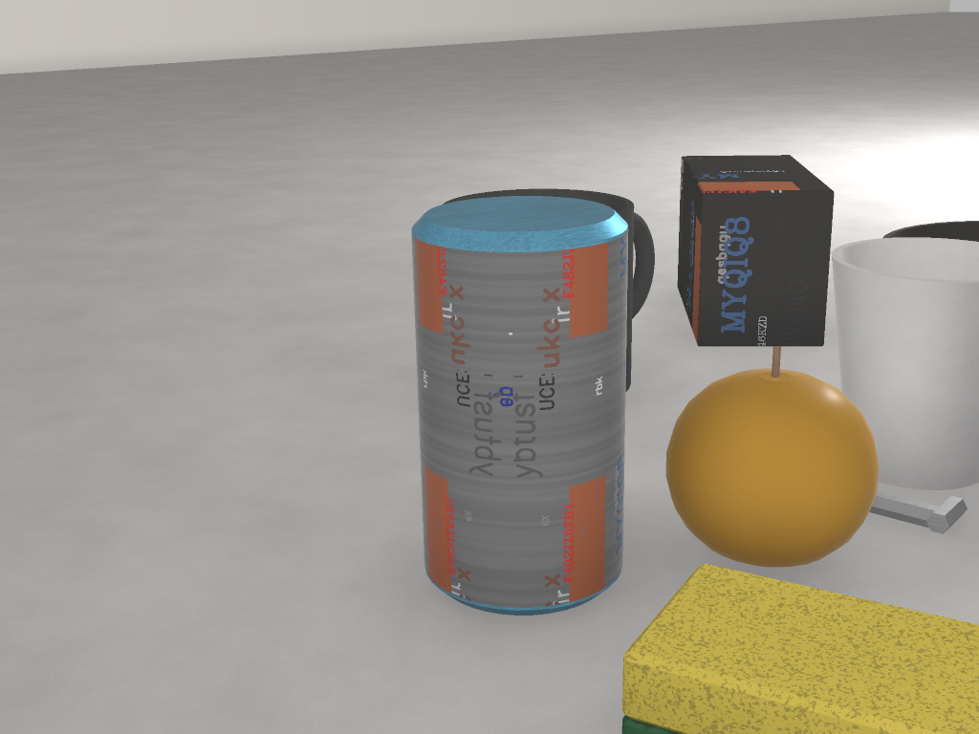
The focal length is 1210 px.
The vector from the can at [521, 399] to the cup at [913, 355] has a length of 172 mm.
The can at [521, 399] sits 354 mm from the camera.
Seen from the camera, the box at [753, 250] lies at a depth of 630 mm.
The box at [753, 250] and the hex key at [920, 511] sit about 226 mm from each other.
